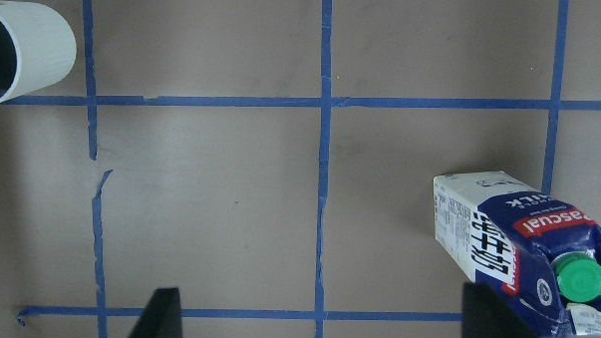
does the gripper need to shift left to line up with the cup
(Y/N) Y
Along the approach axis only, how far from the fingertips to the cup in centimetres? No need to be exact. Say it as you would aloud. Twenty-one centimetres
